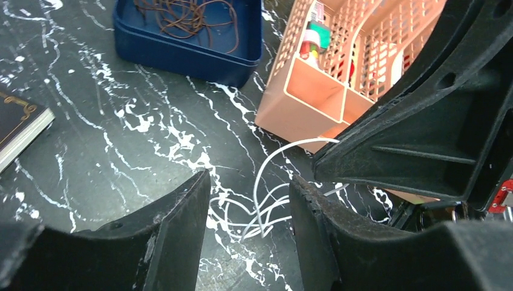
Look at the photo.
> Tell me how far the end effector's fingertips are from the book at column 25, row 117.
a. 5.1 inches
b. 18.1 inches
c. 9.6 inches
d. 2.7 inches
c.
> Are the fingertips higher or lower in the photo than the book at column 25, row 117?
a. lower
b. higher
a.
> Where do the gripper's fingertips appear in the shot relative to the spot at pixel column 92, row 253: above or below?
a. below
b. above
b.
